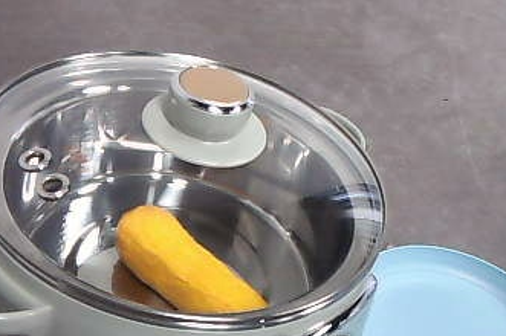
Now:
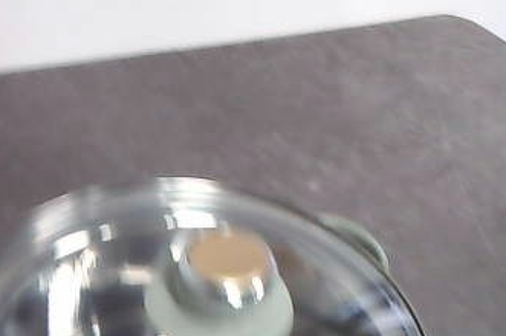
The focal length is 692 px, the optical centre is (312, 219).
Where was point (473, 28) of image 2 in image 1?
[502, 1]
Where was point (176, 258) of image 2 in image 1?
[171, 84]
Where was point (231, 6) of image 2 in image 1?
out of view
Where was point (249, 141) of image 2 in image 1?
[270, 68]
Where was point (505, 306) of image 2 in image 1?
[484, 228]
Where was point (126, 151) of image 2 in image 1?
hidden
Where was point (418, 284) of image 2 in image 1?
[405, 201]
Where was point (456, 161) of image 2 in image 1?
[462, 108]
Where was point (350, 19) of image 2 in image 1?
out of view
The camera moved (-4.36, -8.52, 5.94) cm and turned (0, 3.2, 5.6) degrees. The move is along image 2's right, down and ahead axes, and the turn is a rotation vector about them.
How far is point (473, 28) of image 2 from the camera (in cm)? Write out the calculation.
Match in image 1: (502, 1)
Lens distortion: small
Corrected for the turn = (502, 1) rotated by (0, -3.2, -5.6) degrees = (439, -12)
Shift in y = -12 - 28 = -40 px
Pixels from centre = -12 - 219 = -231 px
Depth = (focal length * move down - pixels from centre * move ahead) / shift = (692 * (-8.52) - (-231) * 5.94) / (-40) = (-5895.84 - (-1372.14)) / (-40) = -4523.7 / (-40) = 113.1 cm
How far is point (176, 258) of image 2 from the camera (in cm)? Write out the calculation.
Match in image 1: (171, 84)
Lens distortion: small
Corrected for the turn = (171, 84) rotated by (0, -3.2, -5.6) degrees = (118, 99)
Shift in y = 99 - 258 = -159 px
Pixels from centre = 99 - 219 = -120 px
Depth = (focal length * move down - pixels from centre * move ahead) / shift = (692 * (-8.52) - (-120) * 5.94) / (-159) = (-5895.84 - (-712.8)) / (-159) = -5183.04 / (-159) = 32.6 cm
